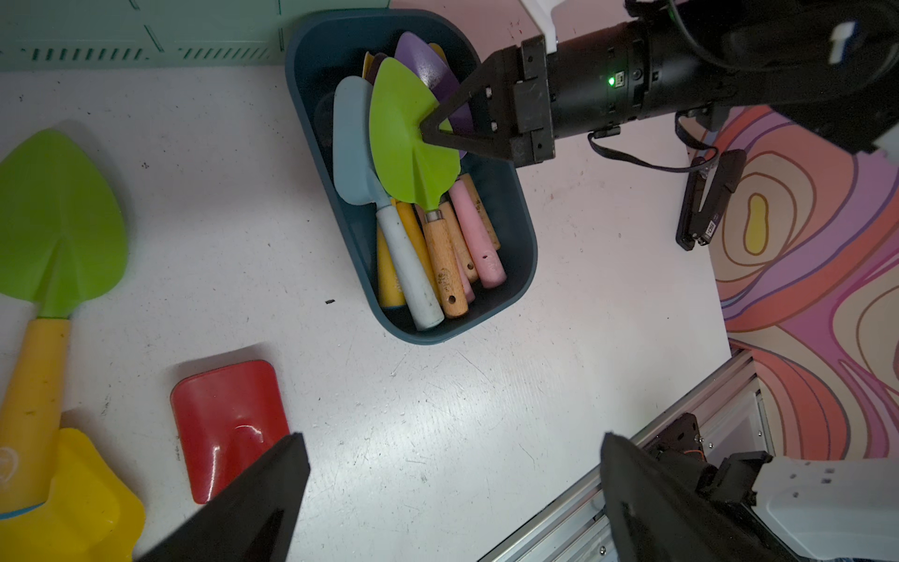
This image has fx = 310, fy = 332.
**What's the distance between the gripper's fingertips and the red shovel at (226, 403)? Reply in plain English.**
Distance from the fingertips to the red shovel at (226, 403): 21.6 centimeters.

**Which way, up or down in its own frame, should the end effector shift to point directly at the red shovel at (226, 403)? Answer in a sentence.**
Move down.

